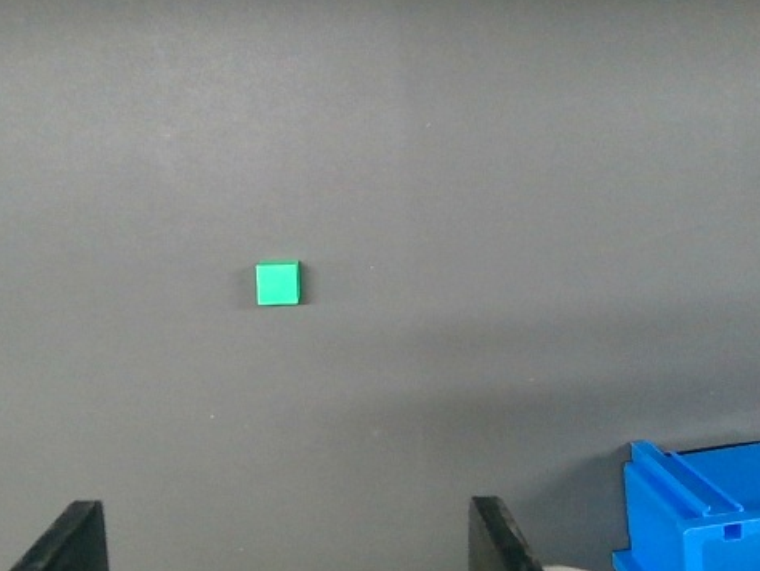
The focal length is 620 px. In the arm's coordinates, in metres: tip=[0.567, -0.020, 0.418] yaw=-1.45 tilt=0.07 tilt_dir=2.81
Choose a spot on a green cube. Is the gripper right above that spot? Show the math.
Green cube: pixel (276, 275)
Going straight down, the gripper lands at: (332, 302)
Offset right in the image ≈ -0.050 m
Offset up in the image ≈ 0.027 m
Image right, in the arm's axes = (cos(yaw), sin(yaw)) = (cos(-1.45), sin(-1.45)) = (0.121, -0.993)
Image up, in the arm's axes = (-sin(yaw), cos(yaw)) = (0.993, 0.121)
Move = offset right × image right + offset up × image up = -0.050 × (0.121, -0.993) + 0.027 × (0.993, 0.121) = (0.021, 0.053) m
Goal = tip + move = (0.567, -0.020) + (0.021, 0.053) = (0.588, 0.033) m
Length of the move = √(0.021² + 0.053²) = 0.057 m
Lined up (within 0.02 m)? 0.057 ≥ 0.02, so no
